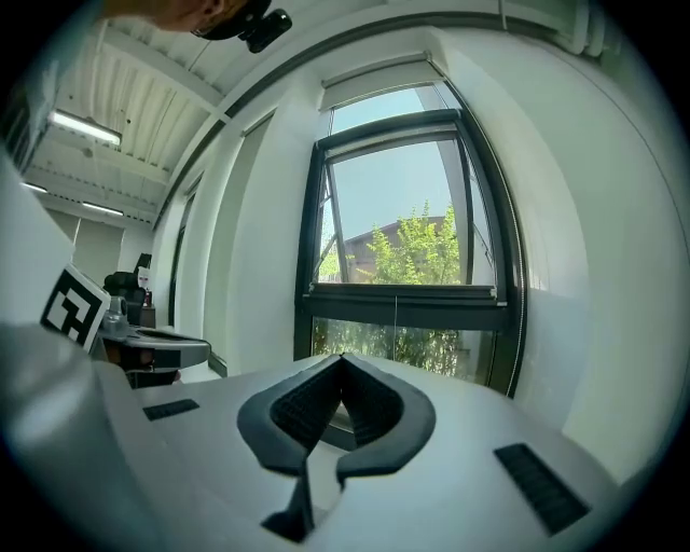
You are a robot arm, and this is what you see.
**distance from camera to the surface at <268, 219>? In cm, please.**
About 50.9 cm

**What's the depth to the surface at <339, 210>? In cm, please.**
About 80.2 cm

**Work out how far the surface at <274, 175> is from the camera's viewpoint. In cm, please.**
About 51.5 cm

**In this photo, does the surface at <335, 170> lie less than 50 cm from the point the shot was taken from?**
No

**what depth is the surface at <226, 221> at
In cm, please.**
About 89.1 cm

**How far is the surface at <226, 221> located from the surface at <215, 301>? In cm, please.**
About 50.7 cm

